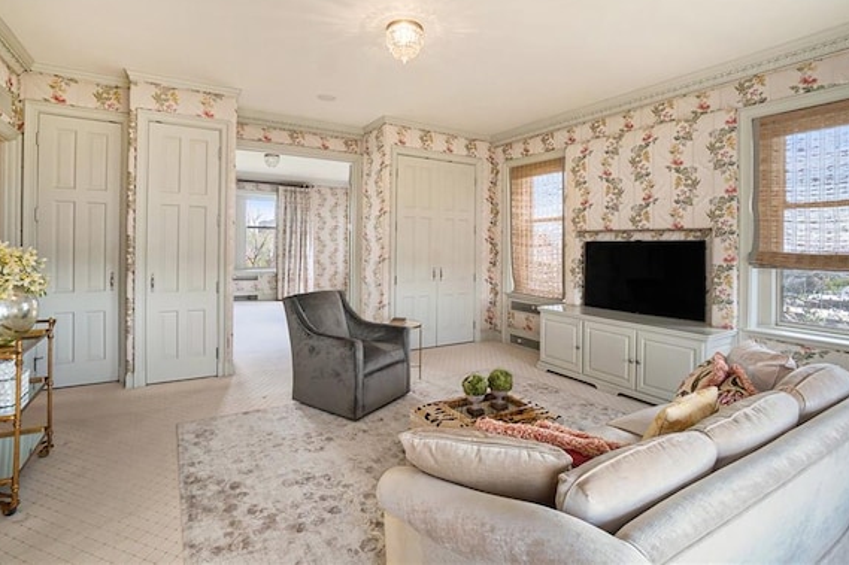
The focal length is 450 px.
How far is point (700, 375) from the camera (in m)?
2.131
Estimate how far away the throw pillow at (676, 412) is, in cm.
158.1
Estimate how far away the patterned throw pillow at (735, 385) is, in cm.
195.9
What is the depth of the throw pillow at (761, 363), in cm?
215.6
